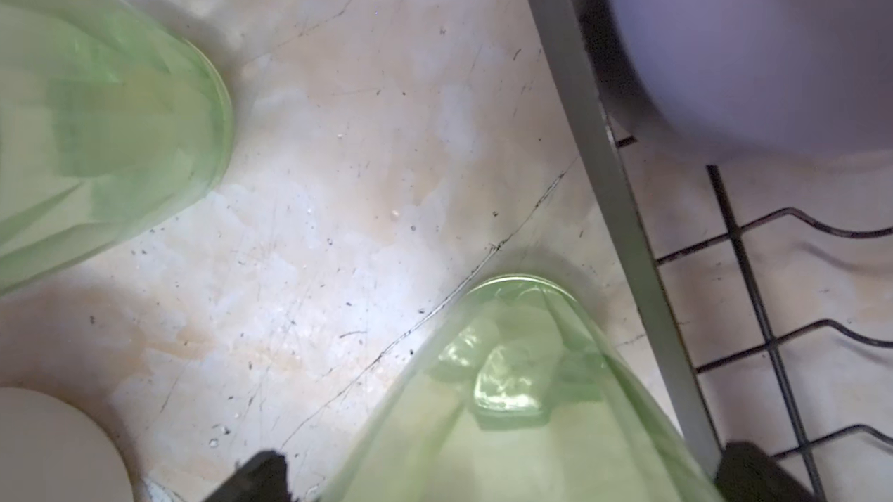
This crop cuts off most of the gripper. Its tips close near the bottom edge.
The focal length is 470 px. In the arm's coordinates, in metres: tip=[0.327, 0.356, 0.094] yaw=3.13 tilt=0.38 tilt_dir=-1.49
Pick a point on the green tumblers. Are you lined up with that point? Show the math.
Green tumblers: at (75, 112)
Spot straight below the gripper: (507, 343)
Gap right in the image ~ -0.084 m
Gap up in the image ~ 0.070 m
Image right, in the arm's axes = (cos(yaw), sin(yaw)) = (cos(3.13), sin(3.13)) = (-1.000, 0.012)
Image up, in the arm's axes = (-sin(yaw), cos(yaw)) = (-0.012, -1.000)
Move = gap right * image right + gap up * image up = -0.084 * (-1.000, 0.012) + 0.070 * (-0.012, -1.000) = (0.083, -0.071) m
Target = tip + move = (0.327, 0.356) + (0.083, -0.071) = (0.410, 0.285) m
Distance to move = sqrt(0.083**2 + (-0.071)**2) = 0.109 m
Lined up (within 0.02 m)? 0.109 >= 0.02, so no
